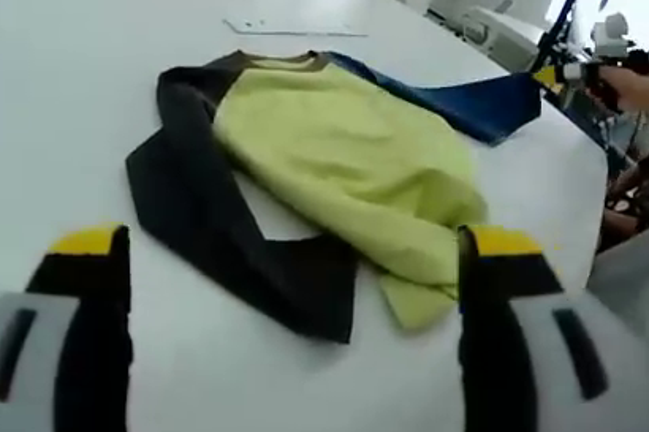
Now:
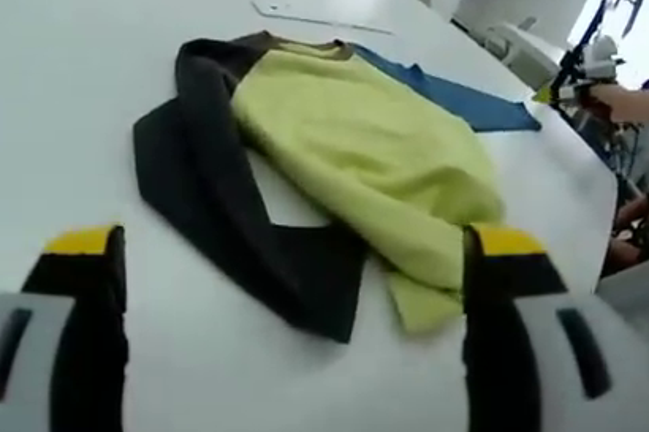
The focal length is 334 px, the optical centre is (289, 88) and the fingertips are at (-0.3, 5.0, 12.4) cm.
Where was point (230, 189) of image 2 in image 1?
[221, 211]
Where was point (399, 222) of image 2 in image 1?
[385, 226]
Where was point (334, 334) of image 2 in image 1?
[334, 336]
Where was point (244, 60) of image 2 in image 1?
[221, 84]
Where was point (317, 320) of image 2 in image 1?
[316, 324]
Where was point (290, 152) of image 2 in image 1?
[274, 170]
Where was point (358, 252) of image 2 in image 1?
[350, 259]
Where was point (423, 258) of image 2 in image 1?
[410, 258]
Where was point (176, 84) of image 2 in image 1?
[159, 114]
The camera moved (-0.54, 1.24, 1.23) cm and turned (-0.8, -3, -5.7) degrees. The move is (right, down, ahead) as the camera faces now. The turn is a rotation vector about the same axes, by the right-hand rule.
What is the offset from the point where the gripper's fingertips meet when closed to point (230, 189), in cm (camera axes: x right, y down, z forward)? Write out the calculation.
Match in image 1: (221, 211)
Lens distortion: small
Without the rotation = (221, 211) rotated by (0.8, 3, 5.7) degrees = (228, 198)
Shift in y = 198 - 189 = 9 px, too small to triangulate
Depth by eye: about 20.5 cm
Right of the camera: about -3.8 cm
Down from the camera: about 6.5 cm
Offset = (right, down, depth) - fingertips = (-3.8, 6.5, 20.5) - (-0.3, 5.0, 12.4) = (-3.5, 1.5, 8.1) cm
Between the fingers? no
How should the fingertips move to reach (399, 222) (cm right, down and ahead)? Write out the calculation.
Match in image 1: (385, 226)
Lens distortion: too large to triangulate
Depth by eye: about 19.7 cm
Right of the camera: about 7.2 cm
Down from the camera: about 8.7 cm
Offset = (right, down, depth) - fingertips = (7.2, 8.7, 19.7) - (-0.3, 5.0, 12.4) = (7.5, 3.7, 7.3) cm
Between the fingers? no
